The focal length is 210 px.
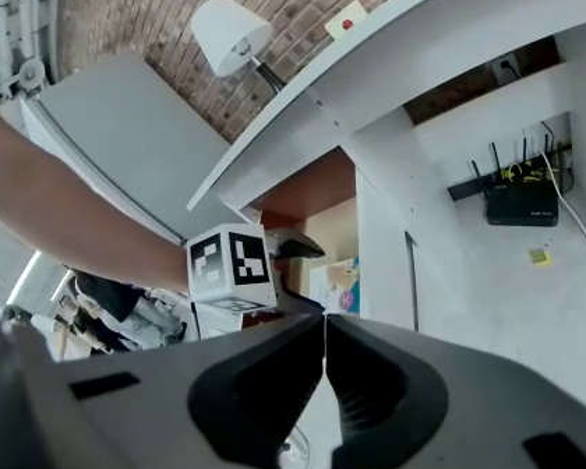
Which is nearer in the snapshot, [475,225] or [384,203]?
[384,203]

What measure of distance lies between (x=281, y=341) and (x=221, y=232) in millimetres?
137

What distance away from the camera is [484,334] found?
0.43m

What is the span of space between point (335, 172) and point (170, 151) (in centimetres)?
75.1

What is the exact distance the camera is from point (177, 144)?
80.6cm

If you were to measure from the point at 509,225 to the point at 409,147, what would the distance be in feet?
1.60

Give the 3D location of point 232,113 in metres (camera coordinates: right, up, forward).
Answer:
(-0.301, 0.558, 0.903)

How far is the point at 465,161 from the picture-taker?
22.78 inches

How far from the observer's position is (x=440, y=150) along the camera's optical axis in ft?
1.86

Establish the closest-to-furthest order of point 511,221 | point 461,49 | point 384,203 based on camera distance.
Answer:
1. point 461,49
2. point 384,203
3. point 511,221

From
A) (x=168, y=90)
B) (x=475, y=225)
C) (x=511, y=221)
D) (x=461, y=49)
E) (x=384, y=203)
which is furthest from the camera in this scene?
(x=168, y=90)

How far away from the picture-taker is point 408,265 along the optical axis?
310 mm

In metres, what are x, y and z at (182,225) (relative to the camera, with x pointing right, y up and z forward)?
(-0.415, 0.029, 0.765)

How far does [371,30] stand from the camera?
0.312 ft

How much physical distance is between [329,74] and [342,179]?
206 millimetres

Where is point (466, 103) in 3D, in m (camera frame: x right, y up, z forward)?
(0.497, 0.381, 0.418)

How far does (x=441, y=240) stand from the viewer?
443 millimetres

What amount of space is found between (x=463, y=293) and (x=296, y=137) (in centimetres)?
67.5

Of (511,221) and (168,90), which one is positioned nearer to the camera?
(511,221)

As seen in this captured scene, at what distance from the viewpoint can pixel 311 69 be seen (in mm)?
134

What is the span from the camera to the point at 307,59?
597 mm

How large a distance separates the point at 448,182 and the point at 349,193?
589 mm
